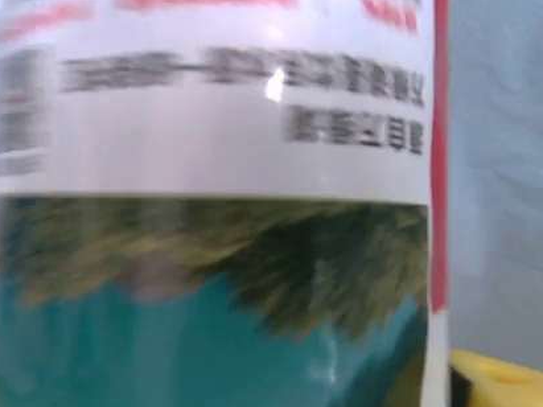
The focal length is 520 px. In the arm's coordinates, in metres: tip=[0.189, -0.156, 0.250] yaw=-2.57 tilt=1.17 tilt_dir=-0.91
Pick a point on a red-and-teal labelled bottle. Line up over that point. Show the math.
Red-and-teal labelled bottle: at (214, 202)
Going straight down, the gripper lands at: (230, 373)
Offset right in the image ≈ 0.008 m (measured parallel to the ground, though from here the point appears left of the landing spot)
Offset up in the image ≈ 0.001 m
Image right, in the arm's axes = (cos(yaw), sin(yaw)) = (cos(-2.57), sin(-2.57)) = (-0.841, -0.541)
Image up, in the arm's axes = (-sin(yaw), cos(yaw)) = (0.541, -0.841)
Move = offset right × image right + offset up × image up = 0.008 × (-0.841, -0.541) + 0.001 × (0.541, -0.841) = (-0.006, -0.005) m
Target = tip + move = (0.189, -0.156) + (-0.006, -0.005) = (0.183, -0.161) m
Length of the move = √((-0.006)² + (-0.005)²) = 0.008 m
Lined up before moving (within 0.02 m)? 0.008 < 0.02, so yes
